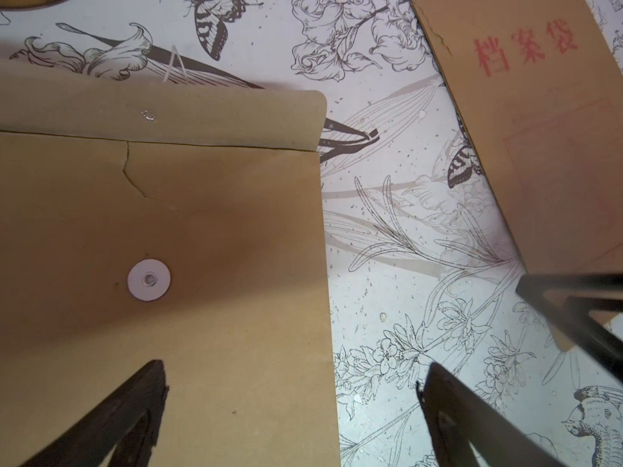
Operator: In the camera image, with column numbers increasing leftward, does the tear at 128,169 have a larger or smaller column number than the gripper?
Robot: larger
Operator: Cropping away the half of the image with the part of the file bag at 217,226, which half would be kept, left or right?
Robot: right
Operator: Which side of the photo is the tear at 128,169 not on, left or right?
Robot: right
